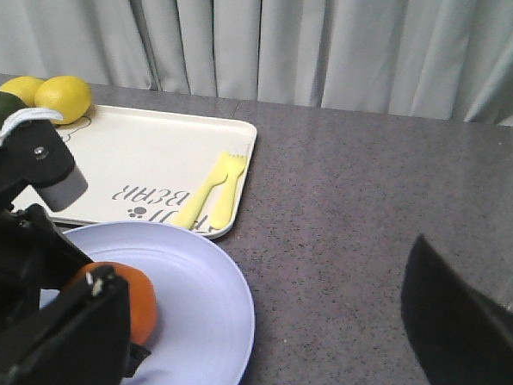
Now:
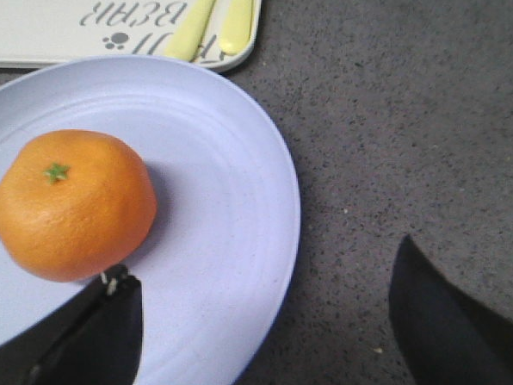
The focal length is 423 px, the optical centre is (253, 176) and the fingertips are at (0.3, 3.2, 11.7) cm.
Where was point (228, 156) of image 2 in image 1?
[208, 295]
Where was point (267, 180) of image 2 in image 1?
[234, 313]
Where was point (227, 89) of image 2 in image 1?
[213, 249]
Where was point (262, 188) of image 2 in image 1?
[230, 319]
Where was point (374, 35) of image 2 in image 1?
[313, 228]
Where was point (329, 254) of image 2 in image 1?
[271, 369]
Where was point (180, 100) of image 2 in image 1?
[179, 254]
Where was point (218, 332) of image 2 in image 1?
out of view
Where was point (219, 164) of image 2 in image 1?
[201, 300]
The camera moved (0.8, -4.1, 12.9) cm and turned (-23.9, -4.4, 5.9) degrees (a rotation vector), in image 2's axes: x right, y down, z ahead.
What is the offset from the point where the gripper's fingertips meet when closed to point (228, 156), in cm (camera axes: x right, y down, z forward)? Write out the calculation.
In image 1: (208, 295)
Lens distortion: small
Without the rotation = (208, 295) rotated by (23.9, 4.4, -5.9) degrees = (245, 117)
Parallax in y = 117 − 156 = -39 px
Pixels from centre = 117 − 176 = -59 px
Depth = (focal length × move down − pixels from centre × move ahead) / parallax = (423 × (-4.1) − (-59) × 12.9) / (-39) = (-1734.3 − (-761.1)) / (-39) = -973.2 / (-39) = 25.0 cm
Right of the camera = (x − centre x) × depth / focal length = (228 − 253) × 25.0 / 423 = -1.5 cm
Down from the camera = (y − centre y) × depth / focal length = (156 − 176) × 25.0 / 423 = -1.2 cm
Offset = (right, down, depth) − fingertips = (-1.5, -1.2, 25.0) − (0.3, 3.2, 11.7) = (-1.8, -4.4, 13.3) cm
If I closed now, would that point be between the fingertips? no
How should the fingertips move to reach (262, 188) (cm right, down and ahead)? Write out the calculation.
In image 1: (230, 319)
Lens distortion: small
Without the rotation = (230, 319) rotated by (23.9, 4.4, -5.9) degrees = (268, 137)
Parallax in y = 137 − 188 = -51 px
Pixels from centre = 137 − 176 = -39 px
Depth = (focal length × move down − pixels from centre × move ahead) / parallax = (423 × (-4.1) − (-39) × 12.9) / (-51) = (-1734.3 − (-503.1)) / (-51) = -1231.2 / (-51) = 24.1 cm
Right of the camera = (x − centre x) × depth / focal length = (262 − 253) × 24.1 / 423 = 0.5 cm
Down from the camera = (y − centre y) × depth / focal length = (188 − 176) × 24.1 / 423 = 0.7 cm
Offset = (right, down, depth) − fingertips = (0.5, 0.7, 24.1) − (0.3, 3.2, 11.7) = (0.2, -2.5, 12.4) cm
If I closed now, would that point be between the fingertips? no
